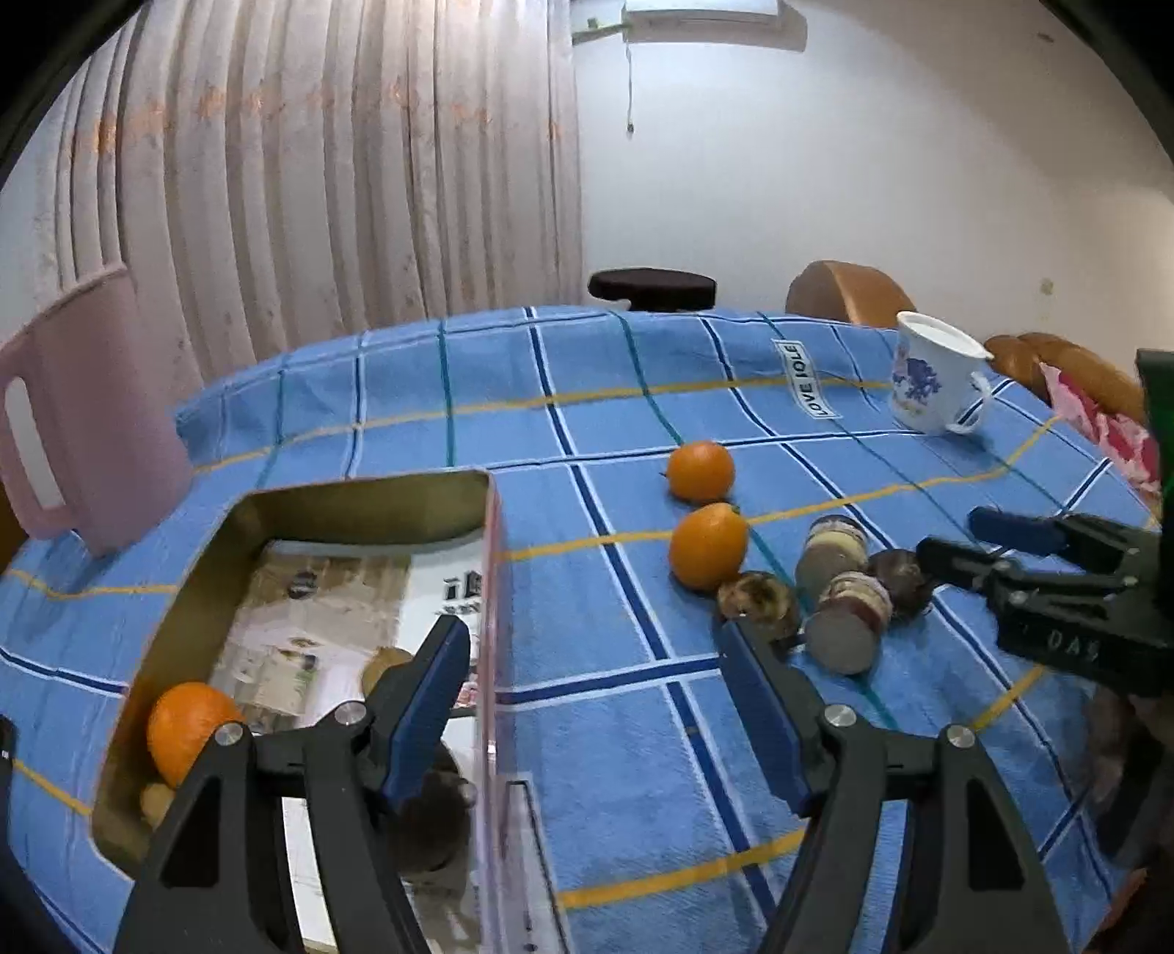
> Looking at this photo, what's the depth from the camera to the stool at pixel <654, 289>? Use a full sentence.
The z-distance from the camera to the stool at pixel <654, 289> is 1.849 m.
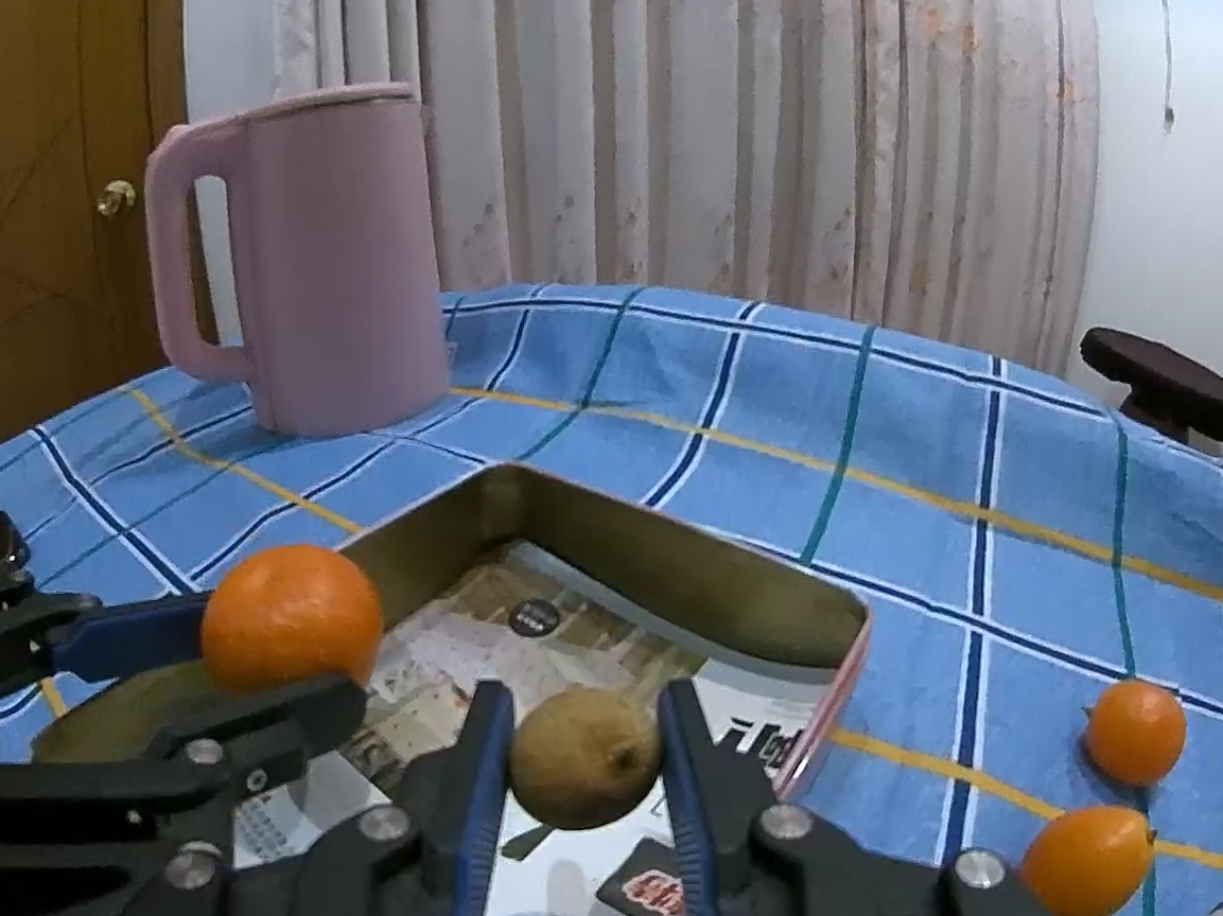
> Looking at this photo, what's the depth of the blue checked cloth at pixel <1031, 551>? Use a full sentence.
The z-distance from the camera to the blue checked cloth at pixel <1031, 551> is 0.252 m.
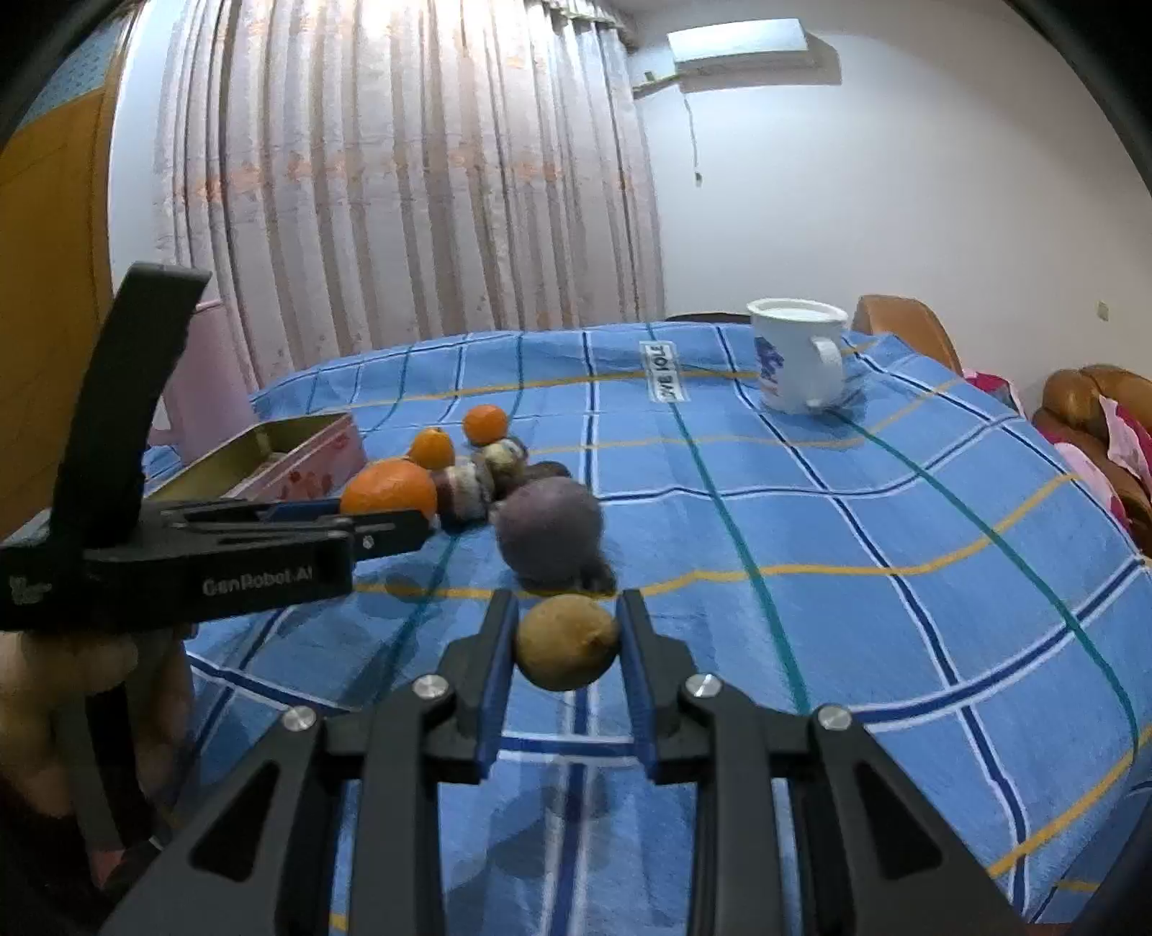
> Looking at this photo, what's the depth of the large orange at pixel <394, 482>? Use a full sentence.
The z-distance from the camera to the large orange at pixel <394, 482> is 0.187 m.
